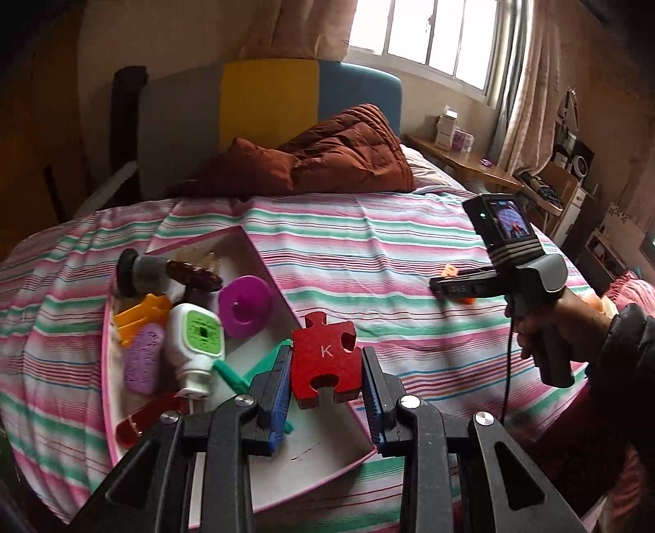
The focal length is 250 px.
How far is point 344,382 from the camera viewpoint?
101 millimetres

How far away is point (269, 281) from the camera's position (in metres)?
0.254

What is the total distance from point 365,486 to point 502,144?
186.9cm

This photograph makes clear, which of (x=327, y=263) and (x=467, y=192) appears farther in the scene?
(x=467, y=192)

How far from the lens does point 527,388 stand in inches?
8.12

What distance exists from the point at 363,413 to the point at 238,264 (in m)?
0.219

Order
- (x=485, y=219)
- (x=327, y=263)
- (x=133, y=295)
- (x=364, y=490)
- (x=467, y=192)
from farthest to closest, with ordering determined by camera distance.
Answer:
(x=467, y=192)
(x=327, y=263)
(x=133, y=295)
(x=485, y=219)
(x=364, y=490)

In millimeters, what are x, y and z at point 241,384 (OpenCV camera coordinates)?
(-56, 66, 155)

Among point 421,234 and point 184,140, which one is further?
point 184,140

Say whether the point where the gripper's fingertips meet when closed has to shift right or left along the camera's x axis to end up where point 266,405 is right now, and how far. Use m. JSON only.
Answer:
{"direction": "left", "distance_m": 0.019}

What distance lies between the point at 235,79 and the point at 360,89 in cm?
48.6

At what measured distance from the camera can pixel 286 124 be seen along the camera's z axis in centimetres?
79.6

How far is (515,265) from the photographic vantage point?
176mm

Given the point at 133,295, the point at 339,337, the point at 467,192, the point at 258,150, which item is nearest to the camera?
the point at 339,337

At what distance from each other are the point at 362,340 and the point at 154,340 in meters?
0.196

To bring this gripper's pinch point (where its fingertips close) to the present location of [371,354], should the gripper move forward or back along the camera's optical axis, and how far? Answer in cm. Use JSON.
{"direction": "back", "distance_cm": 2.3}

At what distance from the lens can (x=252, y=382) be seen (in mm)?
88

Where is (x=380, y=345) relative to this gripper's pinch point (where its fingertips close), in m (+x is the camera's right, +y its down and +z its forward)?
(0.055, 0.023, 0.110)

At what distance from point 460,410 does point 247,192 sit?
1.500ft

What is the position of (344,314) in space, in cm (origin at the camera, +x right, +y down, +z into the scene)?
(2.0, 3.0, 26.3)

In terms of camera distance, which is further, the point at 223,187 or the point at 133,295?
the point at 223,187

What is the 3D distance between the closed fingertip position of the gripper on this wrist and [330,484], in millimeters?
110

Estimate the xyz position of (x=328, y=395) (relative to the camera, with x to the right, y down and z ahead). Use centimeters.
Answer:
(0.3, 8.8, 19.2)

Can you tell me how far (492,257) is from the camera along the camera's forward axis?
19.4cm

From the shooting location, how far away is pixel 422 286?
1.035ft

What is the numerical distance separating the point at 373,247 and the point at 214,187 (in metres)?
0.306

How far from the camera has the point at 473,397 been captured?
0.658 ft
